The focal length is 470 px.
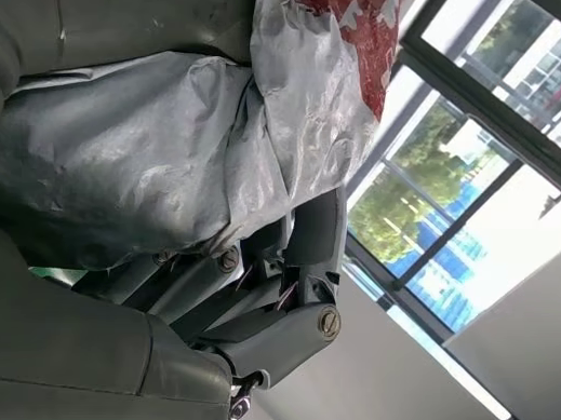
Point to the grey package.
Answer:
(163, 159)

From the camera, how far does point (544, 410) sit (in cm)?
265.8

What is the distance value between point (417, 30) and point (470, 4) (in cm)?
35.7

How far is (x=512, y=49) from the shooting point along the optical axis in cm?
283.3

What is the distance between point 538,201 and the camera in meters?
2.722

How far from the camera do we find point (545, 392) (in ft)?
8.700

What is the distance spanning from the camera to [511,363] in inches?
108.11

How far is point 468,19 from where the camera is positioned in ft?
9.587

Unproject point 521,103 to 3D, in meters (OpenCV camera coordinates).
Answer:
(1.497, -0.665, 2.840)

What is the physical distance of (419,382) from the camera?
94.59 inches

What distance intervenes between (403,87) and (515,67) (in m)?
0.682

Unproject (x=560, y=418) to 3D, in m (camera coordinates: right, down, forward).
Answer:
(1.630, 1.215, 2.615)

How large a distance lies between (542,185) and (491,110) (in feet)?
1.794

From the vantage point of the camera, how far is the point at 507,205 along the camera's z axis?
9.242 feet

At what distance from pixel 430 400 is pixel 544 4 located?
7.694ft
